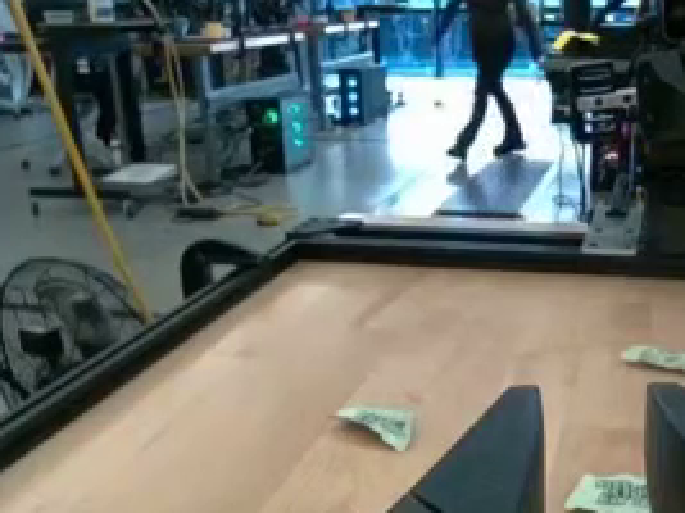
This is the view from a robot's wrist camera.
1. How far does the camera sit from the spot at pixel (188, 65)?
roughly 4908 mm
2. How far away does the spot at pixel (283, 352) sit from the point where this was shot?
roughly 618 mm
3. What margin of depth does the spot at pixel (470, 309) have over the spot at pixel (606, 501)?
roughly 274 mm
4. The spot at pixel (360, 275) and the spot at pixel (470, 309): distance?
roughly 135 mm
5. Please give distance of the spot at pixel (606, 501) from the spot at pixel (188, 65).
roughly 4762 mm
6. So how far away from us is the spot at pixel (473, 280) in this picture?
roughly 739 mm
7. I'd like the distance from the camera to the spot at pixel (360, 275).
roughly 772 mm
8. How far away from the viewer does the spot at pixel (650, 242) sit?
roughly 721 mm
